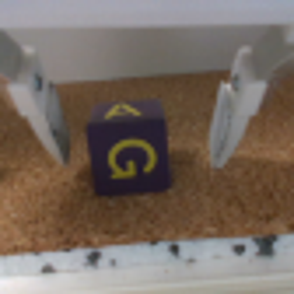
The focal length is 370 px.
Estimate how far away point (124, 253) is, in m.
0.143
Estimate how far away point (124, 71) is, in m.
0.430
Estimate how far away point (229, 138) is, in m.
0.173
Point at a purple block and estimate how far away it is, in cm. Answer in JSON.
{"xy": [127, 141], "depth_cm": 15.9}
